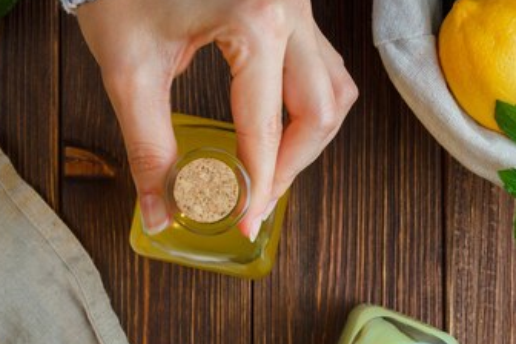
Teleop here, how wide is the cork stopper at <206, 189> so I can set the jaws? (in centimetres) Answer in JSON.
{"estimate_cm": 2.6}
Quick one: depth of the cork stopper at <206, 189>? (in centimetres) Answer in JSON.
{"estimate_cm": 59.5}
